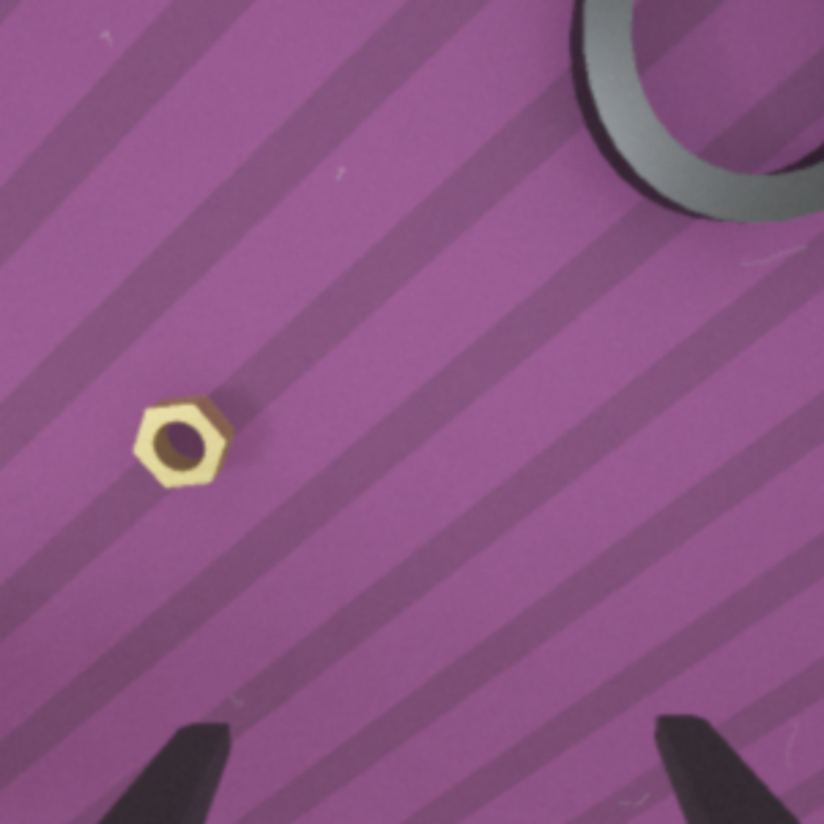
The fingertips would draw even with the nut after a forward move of 15.4cm.
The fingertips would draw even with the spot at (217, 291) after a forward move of 15.9cm.
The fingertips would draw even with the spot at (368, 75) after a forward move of 15.8cm.
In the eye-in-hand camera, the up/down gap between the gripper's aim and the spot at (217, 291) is 4.5cm up.
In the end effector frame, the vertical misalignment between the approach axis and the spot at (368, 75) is 10.6cm up.
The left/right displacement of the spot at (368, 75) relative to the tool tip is 2.0cm to the left.
